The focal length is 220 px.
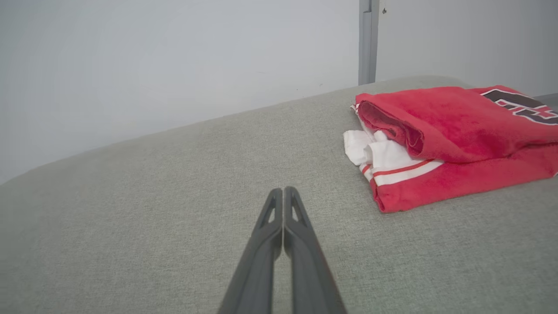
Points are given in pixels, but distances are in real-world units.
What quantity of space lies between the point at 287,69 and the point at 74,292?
0.57 m

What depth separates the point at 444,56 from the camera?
0.67m

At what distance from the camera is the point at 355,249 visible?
0.18 meters

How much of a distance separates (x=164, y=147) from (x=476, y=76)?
0.97 meters

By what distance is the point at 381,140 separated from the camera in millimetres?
246

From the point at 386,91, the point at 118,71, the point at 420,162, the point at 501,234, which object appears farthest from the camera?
the point at 118,71

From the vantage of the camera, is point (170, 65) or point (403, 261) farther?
point (170, 65)

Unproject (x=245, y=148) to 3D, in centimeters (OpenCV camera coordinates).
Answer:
(-5.1, -1.0, 32.0)

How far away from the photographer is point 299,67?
1.895 ft

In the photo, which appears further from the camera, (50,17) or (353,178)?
(50,17)

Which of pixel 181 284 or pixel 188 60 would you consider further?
pixel 188 60

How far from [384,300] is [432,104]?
209 mm

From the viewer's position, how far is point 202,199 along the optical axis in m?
0.26

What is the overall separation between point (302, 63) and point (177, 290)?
55.1 cm

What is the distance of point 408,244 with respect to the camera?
0.18 meters

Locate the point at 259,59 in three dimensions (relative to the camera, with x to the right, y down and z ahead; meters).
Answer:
(-0.053, -0.248, 0.557)

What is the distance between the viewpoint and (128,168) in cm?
35.5

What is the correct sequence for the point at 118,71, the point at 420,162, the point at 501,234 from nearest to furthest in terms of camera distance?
the point at 501,234
the point at 420,162
the point at 118,71

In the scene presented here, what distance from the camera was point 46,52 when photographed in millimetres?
488

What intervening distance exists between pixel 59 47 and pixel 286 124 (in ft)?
1.94

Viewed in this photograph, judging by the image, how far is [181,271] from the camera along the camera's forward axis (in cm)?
20.3

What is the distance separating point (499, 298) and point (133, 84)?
744 millimetres

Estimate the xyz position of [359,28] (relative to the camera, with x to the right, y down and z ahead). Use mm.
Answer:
(200, -319, 535)
